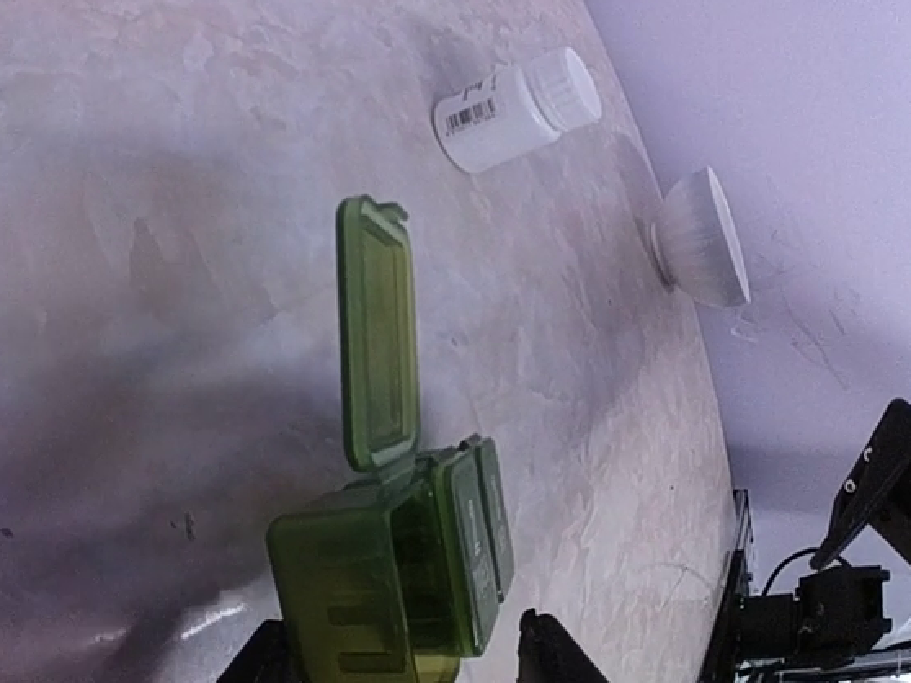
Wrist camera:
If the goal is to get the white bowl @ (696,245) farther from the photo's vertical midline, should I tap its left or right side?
left
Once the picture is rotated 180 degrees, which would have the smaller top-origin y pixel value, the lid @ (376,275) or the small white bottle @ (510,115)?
the lid
